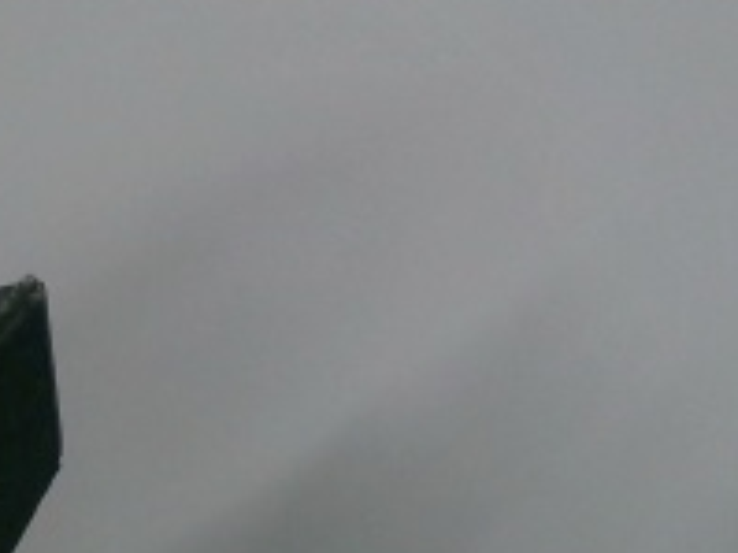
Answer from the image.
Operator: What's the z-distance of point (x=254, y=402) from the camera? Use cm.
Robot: 15.1 centimetres
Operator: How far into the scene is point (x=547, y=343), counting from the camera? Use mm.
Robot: 156 millimetres
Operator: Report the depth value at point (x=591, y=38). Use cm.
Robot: 20.1 centimetres
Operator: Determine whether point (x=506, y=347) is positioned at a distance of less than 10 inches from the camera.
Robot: yes
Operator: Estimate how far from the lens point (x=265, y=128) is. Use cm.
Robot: 18.9 centimetres
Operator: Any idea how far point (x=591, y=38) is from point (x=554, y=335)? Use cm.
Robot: 8.5 centimetres
